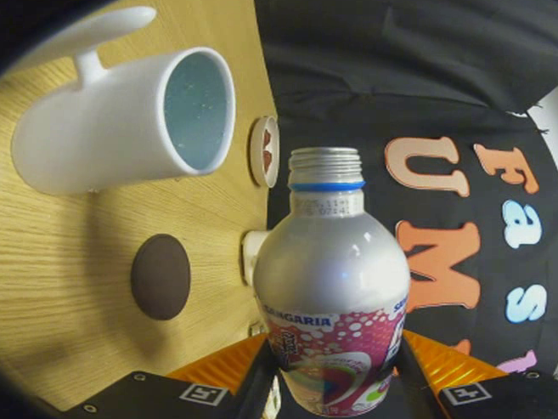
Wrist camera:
Out of point column 510, row 301 and the silver bottle at pixel column 329, row 277, closest to the camera is the silver bottle at pixel column 329, row 277.
Out of point column 388, row 201 and point column 310, row 358, closest to the camera is point column 310, row 358.
Out of point column 432, row 278 and point column 444, row 351, closest to the camera is point column 444, row 351.
Out of point column 212, row 376 and point column 500, row 115, closest to the camera is point column 212, row 376.
Between the silver bottle at pixel column 329, row 277 and point column 444, row 351, the distance is 7.1 cm.
The distance separating point column 500, row 115 and point column 310, row 358 is roughly 118.9 cm.
